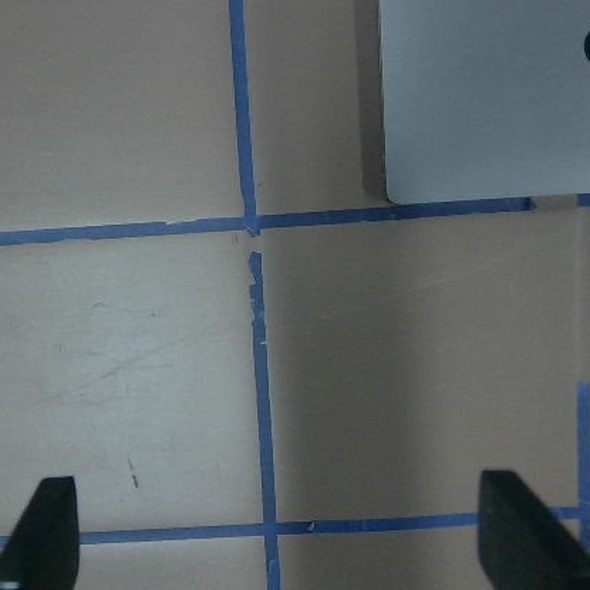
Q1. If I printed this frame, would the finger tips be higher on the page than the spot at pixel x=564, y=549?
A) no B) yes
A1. B)

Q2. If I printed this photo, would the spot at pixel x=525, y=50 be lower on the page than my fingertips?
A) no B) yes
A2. A)

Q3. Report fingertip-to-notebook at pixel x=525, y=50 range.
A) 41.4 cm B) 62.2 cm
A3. A)

